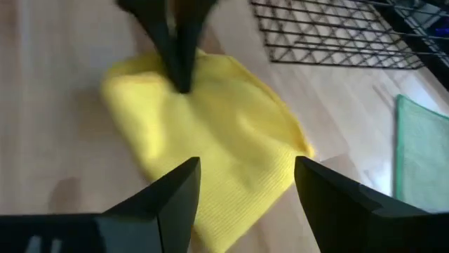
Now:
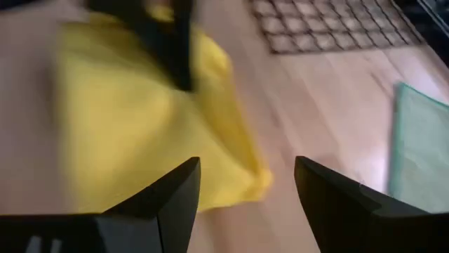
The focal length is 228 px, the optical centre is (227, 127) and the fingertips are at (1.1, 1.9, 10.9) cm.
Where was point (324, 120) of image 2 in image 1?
[335, 124]
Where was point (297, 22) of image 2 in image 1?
[299, 38]
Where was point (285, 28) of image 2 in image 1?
[287, 42]
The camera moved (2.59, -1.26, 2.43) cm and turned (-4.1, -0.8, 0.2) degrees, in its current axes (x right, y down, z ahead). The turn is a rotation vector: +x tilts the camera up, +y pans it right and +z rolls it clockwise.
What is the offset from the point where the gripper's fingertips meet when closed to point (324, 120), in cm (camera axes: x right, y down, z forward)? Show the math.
In image 1: (335, 124)
Lens distortion: small
Without the rotation = (335, 124) rotated by (4.1, 0.8, -0.2) degrees = (339, 107)
Parallax in x = 339 - 324 = 15 px
Pixels from centre = 339 - 227 = 112 px
Depth = (focal length · move right - pixels from centre · move ahead) / parallax = (228 · 2.59 - 112 · 2.43) / 15 = (590.52 - 272.16) / 15 = 318.36 / 15 = 21.2 cm
Right of the camera = (x - centre x) · depth / focal length = (324 - 227) · 21.2 / 228 = 9.0 cm
Down from the camera = (y - centre y) · depth / focal length = (120 - 127) · 21.2 / 228 = -0.7 cm
From the fingertips = (right, down, depth) - fingertips = (9.0, -0.7, 21.2) - (1.1, 1.9, 10.9) = (7.9, -2.6, 10.3) cm
Between the fingers? no
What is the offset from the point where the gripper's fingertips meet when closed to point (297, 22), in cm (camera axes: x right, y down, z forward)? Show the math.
In image 1: (299, 38)
Lens distortion: small
Without the rotation = (299, 38) rotated by (4.1, 0.8, -0.2) degrees = (305, 18)
Parallax in x = 305 - 297 = 8 px, too small to triangulate
Depth ≈ 25.6 cm
Right of the camera = (x - centre x) · depth / focal length = (297 - 227) · 25.6 / 228 = 7.9 cm
Down from the camera = (y - centre y) · depth / focal length = (22 - 127) · 25.6 / 228 = -11.8 cm
From the fingertips = (right, down, depth) - fingertips = (7.9, -11.8, 25.6) - (1.1, 1.9, 10.9) = (6.8, -13.7, 14.7) cm
Between the fingers? no
